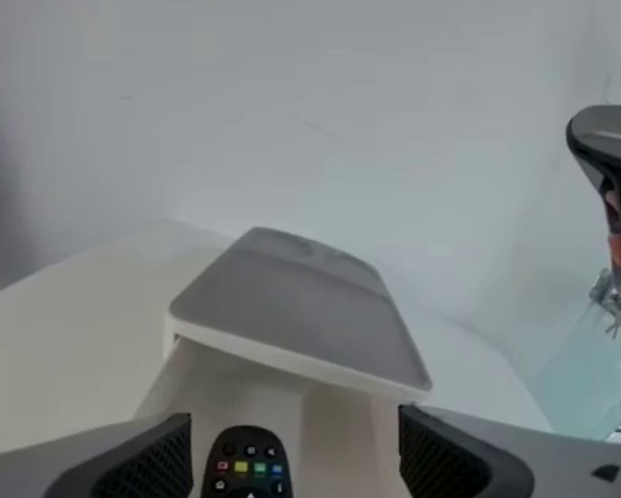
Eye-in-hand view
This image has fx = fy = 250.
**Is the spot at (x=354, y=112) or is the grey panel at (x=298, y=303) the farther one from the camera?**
The spot at (x=354, y=112)

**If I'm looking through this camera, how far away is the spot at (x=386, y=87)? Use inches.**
16.5 inches

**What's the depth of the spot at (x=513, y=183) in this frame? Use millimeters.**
428 millimeters

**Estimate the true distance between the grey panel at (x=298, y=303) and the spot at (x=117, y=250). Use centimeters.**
36.1 centimeters

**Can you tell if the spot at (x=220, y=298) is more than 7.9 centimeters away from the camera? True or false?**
True

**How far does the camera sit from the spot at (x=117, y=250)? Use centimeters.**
36.4 centimeters

